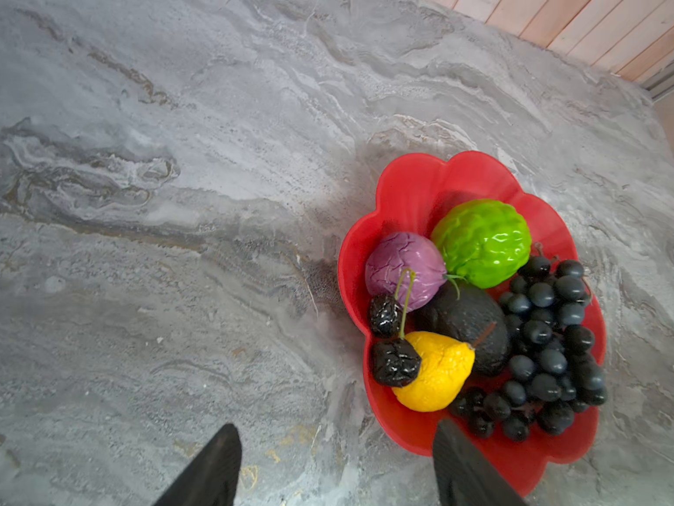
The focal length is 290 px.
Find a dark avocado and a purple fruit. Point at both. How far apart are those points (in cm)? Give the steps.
Dark avocado: at (469, 322), depth ≈ 21.6 cm
Purple fruit: at (402, 267), depth ≈ 20.5 cm
Offset in the image plane ≈ 6.4 cm
Depth offset = 21.6 − 20.5 = 1.1 cm
Straight-line distance = √(offset in the image plane² + depth offset²) = √(6.4² + 1.1²) = 6.5 cm
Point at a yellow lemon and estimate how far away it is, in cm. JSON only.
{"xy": [437, 371], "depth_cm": 19.3}
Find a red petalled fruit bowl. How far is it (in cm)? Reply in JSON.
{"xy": [406, 181], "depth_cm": 24.7}
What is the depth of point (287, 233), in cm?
24.6
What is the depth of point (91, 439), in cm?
17.4
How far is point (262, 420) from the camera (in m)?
0.20
